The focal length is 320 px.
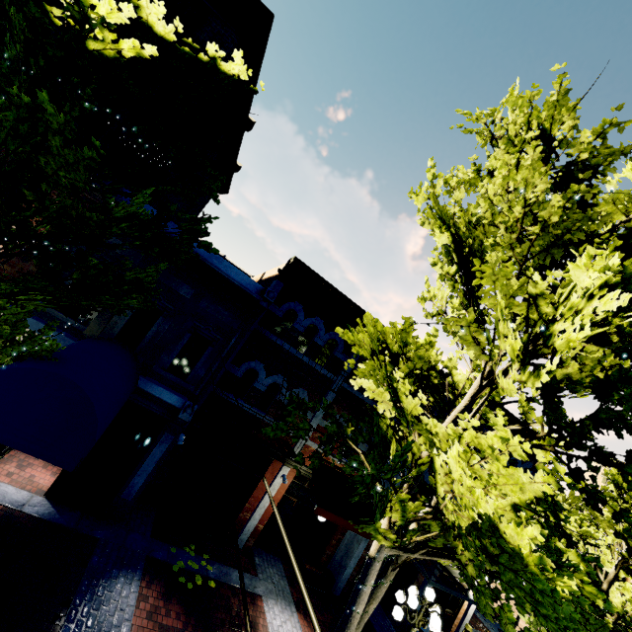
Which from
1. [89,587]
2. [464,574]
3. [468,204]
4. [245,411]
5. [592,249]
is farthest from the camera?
[245,411]

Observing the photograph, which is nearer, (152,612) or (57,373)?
(57,373)

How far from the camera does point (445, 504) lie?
5.74 meters

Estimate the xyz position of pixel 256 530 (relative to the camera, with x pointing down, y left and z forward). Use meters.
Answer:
(7.70, 2.14, 11.33)

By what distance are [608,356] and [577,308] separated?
84.1 inches

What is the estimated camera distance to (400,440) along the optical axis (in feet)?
32.6

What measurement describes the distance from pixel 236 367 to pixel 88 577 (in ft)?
19.6

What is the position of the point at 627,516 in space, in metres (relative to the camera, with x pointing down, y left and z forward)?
(2.98, -4.61, 4.68)

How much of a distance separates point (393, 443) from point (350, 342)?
2.97m

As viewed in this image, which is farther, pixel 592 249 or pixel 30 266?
pixel 30 266

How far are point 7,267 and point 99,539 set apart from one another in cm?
707

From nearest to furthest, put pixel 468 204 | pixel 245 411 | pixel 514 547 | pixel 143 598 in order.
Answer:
pixel 514 547 < pixel 143 598 < pixel 468 204 < pixel 245 411

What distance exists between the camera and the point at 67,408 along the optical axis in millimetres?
5023

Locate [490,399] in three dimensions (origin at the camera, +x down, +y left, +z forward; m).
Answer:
(2.52, -5.27, 9.55)

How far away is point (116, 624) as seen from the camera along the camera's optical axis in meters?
6.41

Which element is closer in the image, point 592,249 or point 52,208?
point 52,208

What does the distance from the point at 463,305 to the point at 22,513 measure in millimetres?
12648

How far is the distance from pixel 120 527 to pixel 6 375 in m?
6.37

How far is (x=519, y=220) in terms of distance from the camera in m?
7.61

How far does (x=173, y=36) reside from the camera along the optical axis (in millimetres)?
4961

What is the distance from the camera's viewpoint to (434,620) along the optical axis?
22.6 feet

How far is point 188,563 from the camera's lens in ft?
29.4

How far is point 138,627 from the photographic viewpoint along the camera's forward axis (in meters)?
6.66
